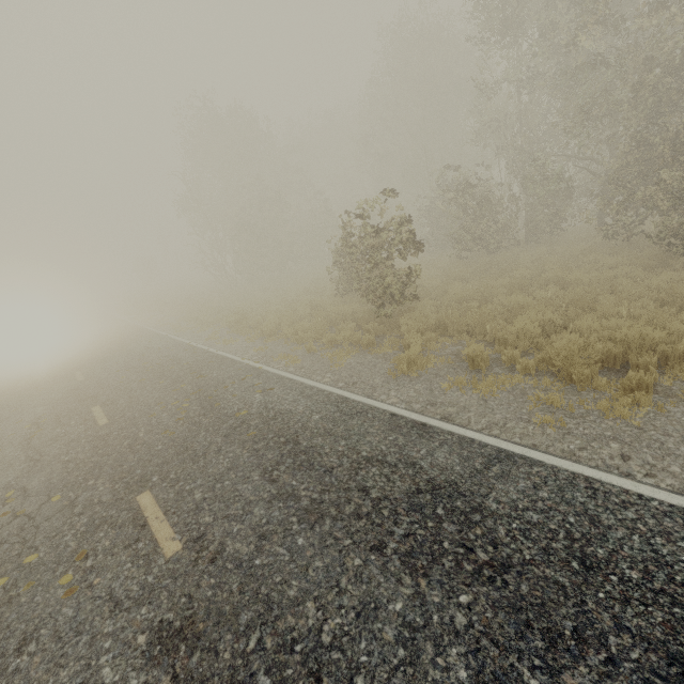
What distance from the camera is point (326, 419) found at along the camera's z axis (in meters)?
5.89

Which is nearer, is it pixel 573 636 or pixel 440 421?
pixel 573 636

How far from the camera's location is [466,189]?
1519 centimetres

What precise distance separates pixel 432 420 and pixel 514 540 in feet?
7.38

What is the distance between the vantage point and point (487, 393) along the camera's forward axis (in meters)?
5.93

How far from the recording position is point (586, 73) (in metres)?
11.0

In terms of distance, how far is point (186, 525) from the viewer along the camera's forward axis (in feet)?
13.6

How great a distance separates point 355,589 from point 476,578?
1.04m

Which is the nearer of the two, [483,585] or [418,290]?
[483,585]

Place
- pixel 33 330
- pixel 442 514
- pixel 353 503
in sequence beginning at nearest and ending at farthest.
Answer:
pixel 442 514 → pixel 353 503 → pixel 33 330

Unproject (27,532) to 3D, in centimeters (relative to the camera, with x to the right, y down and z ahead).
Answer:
(-426, 258, 463)

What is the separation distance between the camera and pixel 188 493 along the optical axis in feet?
15.4

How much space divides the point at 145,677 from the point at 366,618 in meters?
1.79

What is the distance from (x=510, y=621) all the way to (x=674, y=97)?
48.6 ft

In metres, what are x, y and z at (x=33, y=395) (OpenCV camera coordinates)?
(-9.54, 1.67, 10.59)

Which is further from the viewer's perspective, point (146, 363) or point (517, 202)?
point (517, 202)

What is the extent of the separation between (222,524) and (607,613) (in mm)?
3691

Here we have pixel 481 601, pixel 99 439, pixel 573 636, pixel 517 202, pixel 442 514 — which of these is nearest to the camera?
pixel 573 636

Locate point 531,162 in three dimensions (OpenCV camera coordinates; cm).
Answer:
(776, -732, 1398)

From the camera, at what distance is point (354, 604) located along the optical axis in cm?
290

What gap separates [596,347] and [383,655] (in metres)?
5.99

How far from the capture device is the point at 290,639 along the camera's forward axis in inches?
108
